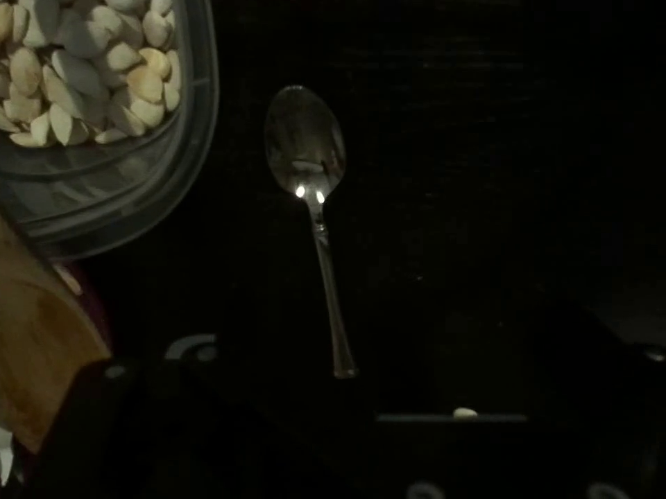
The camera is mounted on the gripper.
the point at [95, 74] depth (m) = 0.20
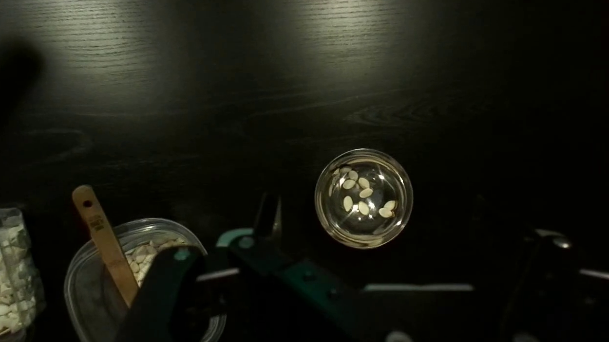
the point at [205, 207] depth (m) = 0.48
